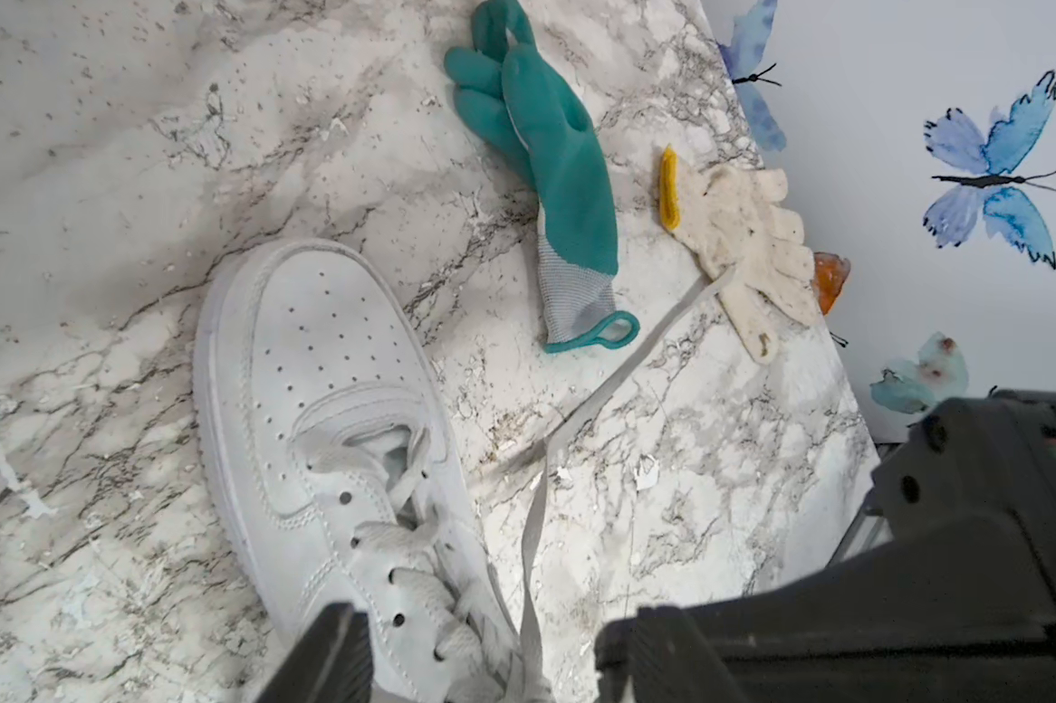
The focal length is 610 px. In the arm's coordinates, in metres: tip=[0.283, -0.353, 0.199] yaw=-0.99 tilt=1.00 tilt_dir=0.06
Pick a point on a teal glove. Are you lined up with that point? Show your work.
Teal glove: at (549, 156)
Where the gripper would land if lowered vertically: (204, 571)
Gap right in the picture ≈ 0.140 m
Gap up in the picture ≈ 0.199 m
Picture right, in the arm's axes = (cos(yaw), sin(yaw)) = (cos(-0.99), sin(-0.99)) = (0.549, -0.836)
Picture up, in the arm's axes = (-sin(yaw), cos(yaw)) = (0.836, 0.549)
Move = gap right · picture right + gap up · picture up = 0.140 · (0.549, -0.836) + 0.199 · (0.836, 0.549) = (0.243, -0.008) m
Goal = tip + move = (0.283, -0.353) + (0.243, -0.008) = (0.526, -0.361) m
Distance to move = √(0.243² + (-0.008)²) = 0.243 m
Lined up (within 0.02 m)? 0.243 ≥ 0.02, so no
